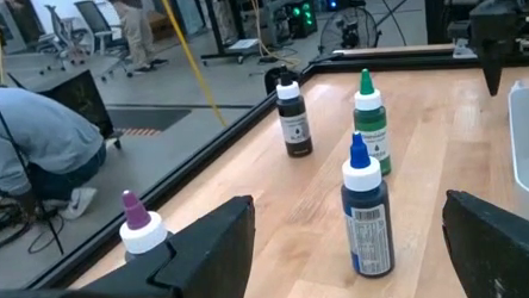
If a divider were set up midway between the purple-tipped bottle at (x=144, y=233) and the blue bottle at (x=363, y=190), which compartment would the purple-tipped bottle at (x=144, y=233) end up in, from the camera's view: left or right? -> Left
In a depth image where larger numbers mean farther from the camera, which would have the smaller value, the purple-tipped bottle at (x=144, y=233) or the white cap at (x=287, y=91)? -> The purple-tipped bottle
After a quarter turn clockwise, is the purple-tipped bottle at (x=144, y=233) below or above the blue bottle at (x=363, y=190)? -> Above
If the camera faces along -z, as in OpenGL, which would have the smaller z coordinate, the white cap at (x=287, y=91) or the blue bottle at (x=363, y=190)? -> The white cap
